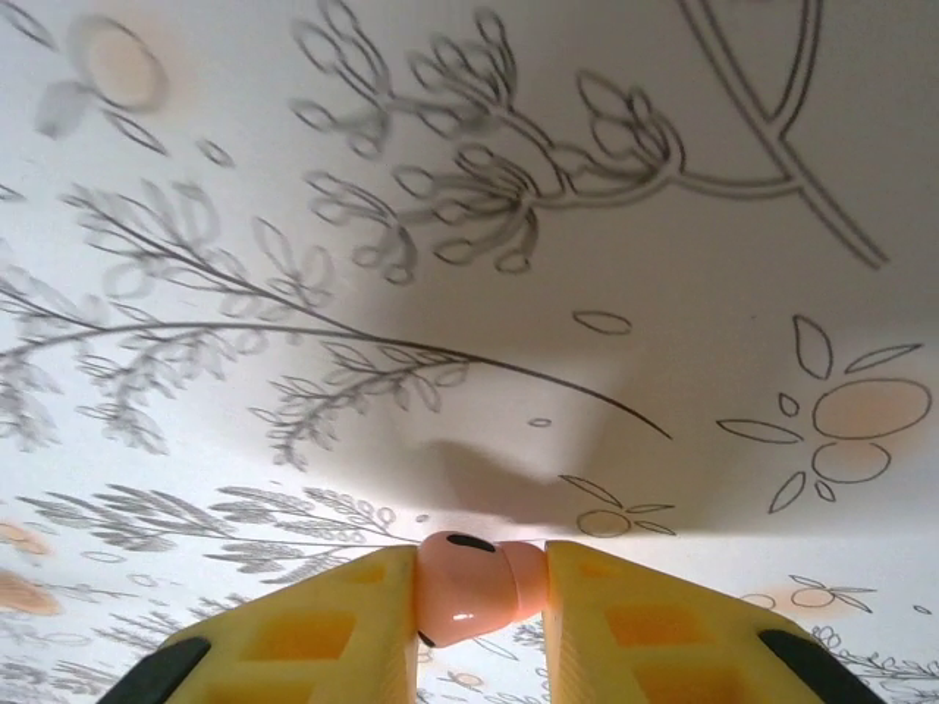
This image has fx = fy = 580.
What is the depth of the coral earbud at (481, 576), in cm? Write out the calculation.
Real size: about 1.3 cm
Endpoints: (481, 540), (481, 634)
Size in the image = 634 - 540 = 94 px
Depth = focal length * real size / size in the image = 580 * 1.3 / 94 = 8.0 cm
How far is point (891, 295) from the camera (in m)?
0.060
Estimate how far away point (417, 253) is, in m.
0.067
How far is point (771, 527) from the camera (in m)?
0.088
